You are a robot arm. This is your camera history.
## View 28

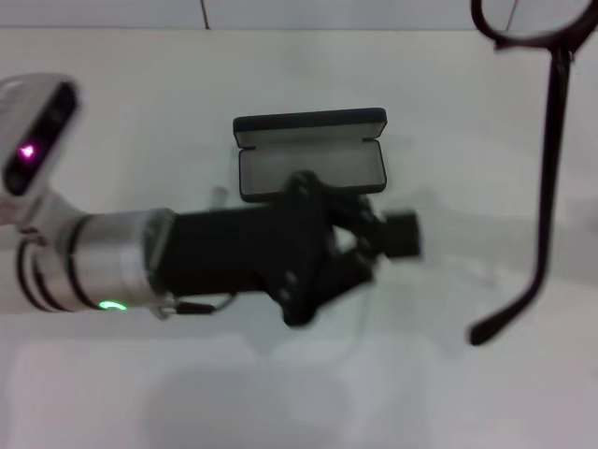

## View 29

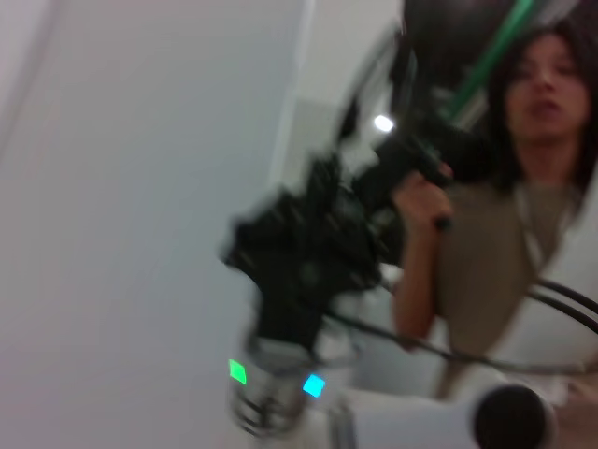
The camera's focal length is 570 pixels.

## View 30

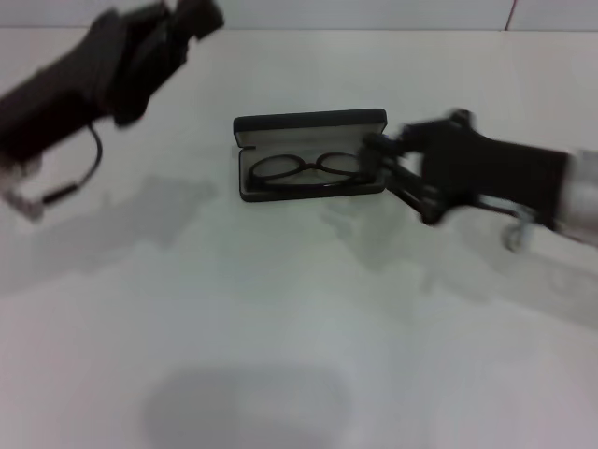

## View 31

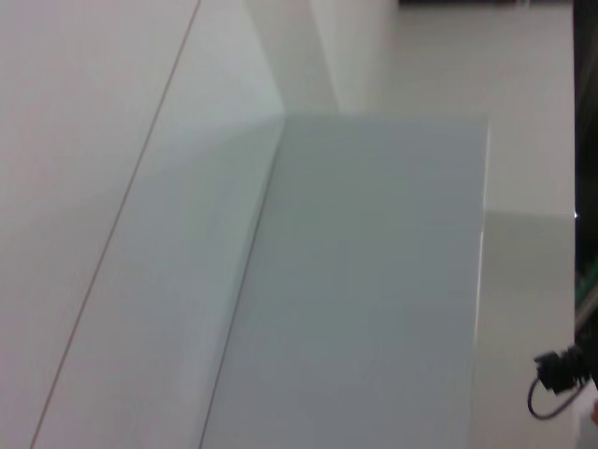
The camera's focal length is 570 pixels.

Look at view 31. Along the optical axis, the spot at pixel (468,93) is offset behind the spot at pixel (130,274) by 1561 mm.
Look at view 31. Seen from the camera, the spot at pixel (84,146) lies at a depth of 553 mm.
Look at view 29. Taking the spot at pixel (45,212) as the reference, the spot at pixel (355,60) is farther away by 1339 mm.
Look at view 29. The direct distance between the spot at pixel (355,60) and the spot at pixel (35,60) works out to 1444 mm.
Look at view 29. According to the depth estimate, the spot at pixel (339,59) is 2053 mm from the camera.
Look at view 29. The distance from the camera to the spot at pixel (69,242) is 716 mm.
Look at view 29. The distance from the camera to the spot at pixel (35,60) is 794 mm.
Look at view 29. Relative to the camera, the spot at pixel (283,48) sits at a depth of 858 mm.
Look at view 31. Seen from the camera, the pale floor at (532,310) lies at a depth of 1732 mm.
